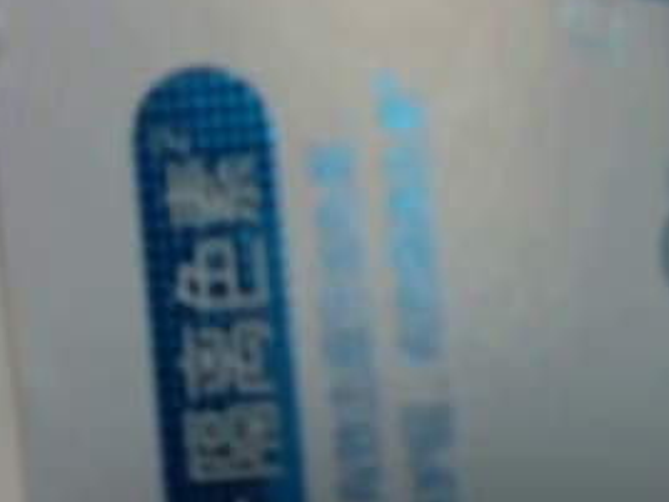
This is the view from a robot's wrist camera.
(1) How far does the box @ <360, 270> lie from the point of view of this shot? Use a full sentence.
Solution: The box @ <360, 270> appears at a camera distance of 8.2 centimetres.
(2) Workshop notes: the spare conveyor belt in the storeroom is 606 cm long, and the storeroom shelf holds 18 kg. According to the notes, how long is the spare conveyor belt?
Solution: 606 cm
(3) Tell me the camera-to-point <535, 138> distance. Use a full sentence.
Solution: From where the picture was taken, point <535, 138> is about 8.2 centimetres away.
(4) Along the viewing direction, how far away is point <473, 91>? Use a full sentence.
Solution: Relative to the camera, point <473, 91> sits at a depth of 8.2 centimetres.
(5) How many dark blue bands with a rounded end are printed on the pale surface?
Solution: There is one dark blue band with a rounded end.
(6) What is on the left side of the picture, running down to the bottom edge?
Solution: A blue strip with a rounded top and pale Chinese characters
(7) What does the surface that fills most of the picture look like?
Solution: It is a plain, pale grey or whitish surface with printing on it.
